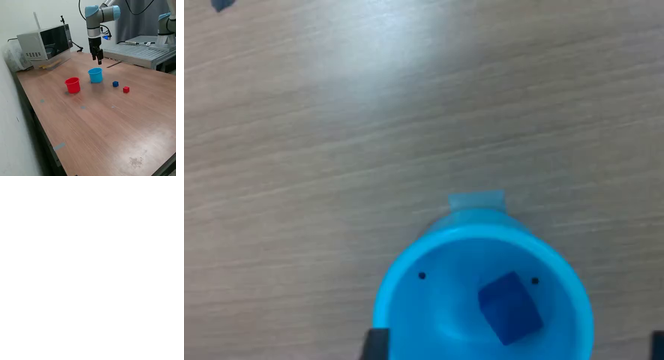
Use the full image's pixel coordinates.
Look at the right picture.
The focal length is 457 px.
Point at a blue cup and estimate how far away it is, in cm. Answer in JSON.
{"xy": [410, 285], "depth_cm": 26.9}
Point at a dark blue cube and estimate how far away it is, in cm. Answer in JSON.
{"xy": [508, 308], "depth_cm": 24.8}
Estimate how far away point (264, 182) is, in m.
0.288
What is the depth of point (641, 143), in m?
0.261
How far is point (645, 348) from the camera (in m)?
0.279
